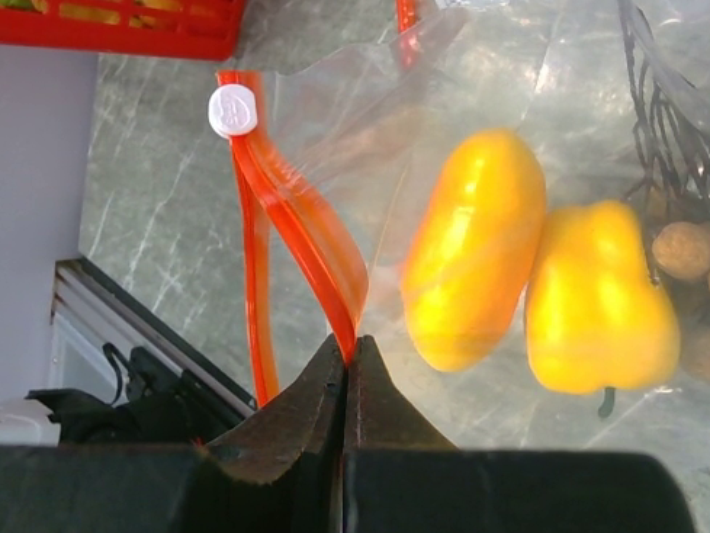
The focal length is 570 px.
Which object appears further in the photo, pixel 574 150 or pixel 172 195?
pixel 172 195

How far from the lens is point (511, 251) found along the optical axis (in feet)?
0.780

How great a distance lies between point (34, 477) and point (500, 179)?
8.64 inches

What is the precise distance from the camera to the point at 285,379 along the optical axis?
50.6cm

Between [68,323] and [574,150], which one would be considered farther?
[68,323]

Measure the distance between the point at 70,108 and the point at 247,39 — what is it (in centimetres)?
30.3

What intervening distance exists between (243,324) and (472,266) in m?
0.338

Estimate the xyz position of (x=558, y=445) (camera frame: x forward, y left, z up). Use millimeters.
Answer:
(353, -128, -112)

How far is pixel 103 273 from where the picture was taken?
0.689 meters

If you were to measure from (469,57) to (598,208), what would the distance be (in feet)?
0.511

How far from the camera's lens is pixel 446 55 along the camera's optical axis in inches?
14.40

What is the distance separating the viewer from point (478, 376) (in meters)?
0.384

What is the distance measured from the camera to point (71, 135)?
0.688m

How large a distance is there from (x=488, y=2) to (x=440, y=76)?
0.171 feet

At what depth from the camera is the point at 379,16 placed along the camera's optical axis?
40.5 centimetres

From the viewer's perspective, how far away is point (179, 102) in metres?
0.560

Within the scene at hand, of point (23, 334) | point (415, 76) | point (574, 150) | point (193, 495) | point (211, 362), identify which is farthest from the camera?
point (23, 334)

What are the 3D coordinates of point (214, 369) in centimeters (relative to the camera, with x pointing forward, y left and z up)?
(57.2, 14.0, -10.3)

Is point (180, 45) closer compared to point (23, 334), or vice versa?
point (180, 45)

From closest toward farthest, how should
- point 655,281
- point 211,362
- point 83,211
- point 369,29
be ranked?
point 655,281
point 369,29
point 211,362
point 83,211

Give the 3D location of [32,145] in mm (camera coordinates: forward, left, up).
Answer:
(663, 370, 138)

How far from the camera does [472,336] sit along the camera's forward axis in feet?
0.811

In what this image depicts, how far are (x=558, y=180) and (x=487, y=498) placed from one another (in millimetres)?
316
